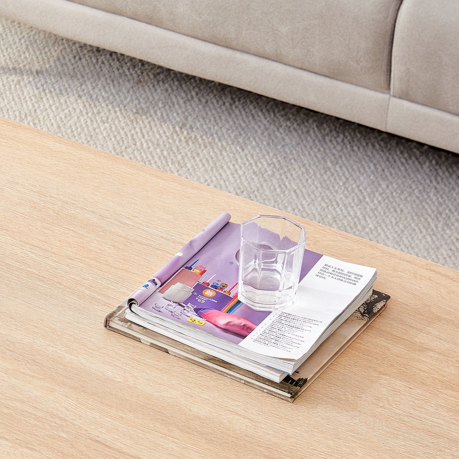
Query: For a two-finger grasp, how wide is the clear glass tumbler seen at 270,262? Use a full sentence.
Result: A grasp on the clear glass tumbler seen at 270,262 requires a jaw opening of about 0.07 metres.
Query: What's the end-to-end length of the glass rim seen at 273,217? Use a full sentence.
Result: A ruler laid along the glass rim seen at 273,217 would read about 0.07 metres.
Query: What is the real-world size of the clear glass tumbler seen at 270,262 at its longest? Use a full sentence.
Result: Along its longest axis, the clear glass tumbler seen at 270,262 measures 0.10 metres.
